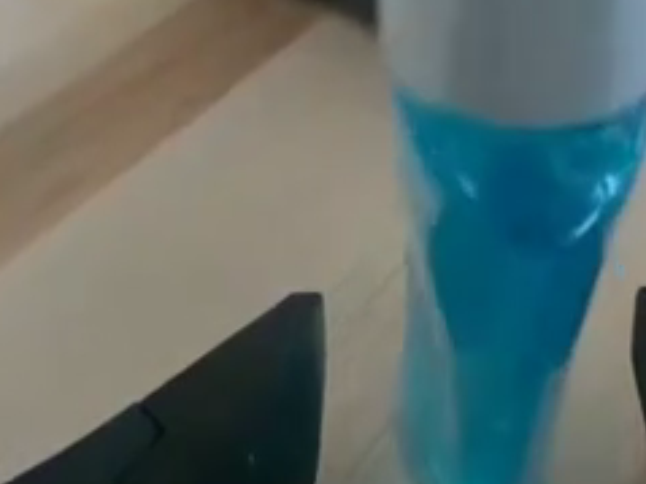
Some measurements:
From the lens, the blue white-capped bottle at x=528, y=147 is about 0.06 metres away.
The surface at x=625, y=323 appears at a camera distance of 0.13 metres.
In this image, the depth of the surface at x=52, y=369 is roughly 0.13 metres.
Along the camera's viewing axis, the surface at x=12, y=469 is 0.12 metres out.
